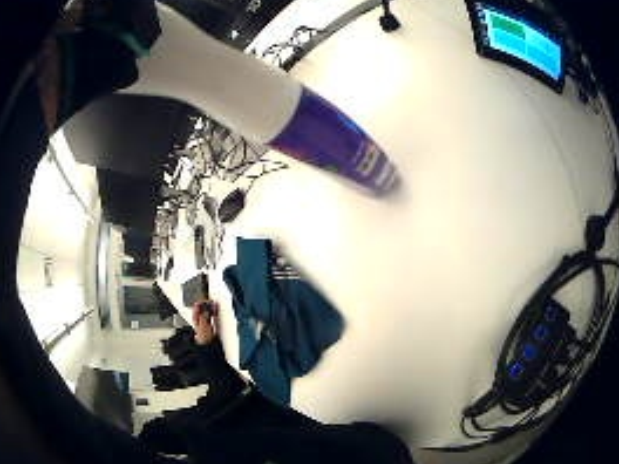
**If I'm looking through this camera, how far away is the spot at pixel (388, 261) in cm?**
By my estimate, the spot at pixel (388, 261) is 17.9 cm from the camera.

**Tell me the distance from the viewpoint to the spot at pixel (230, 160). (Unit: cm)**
Seen from the camera, the spot at pixel (230, 160) lies at a depth of 47.9 cm.

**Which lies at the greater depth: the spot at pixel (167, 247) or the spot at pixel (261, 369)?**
Given the spot at pixel (167, 247) and the spot at pixel (261, 369), the farther one from the lens is the spot at pixel (167, 247).

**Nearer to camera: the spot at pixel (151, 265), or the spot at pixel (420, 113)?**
In this photo, of the spot at pixel (151, 265) and the spot at pixel (420, 113), the one closer to the camera is the spot at pixel (420, 113).

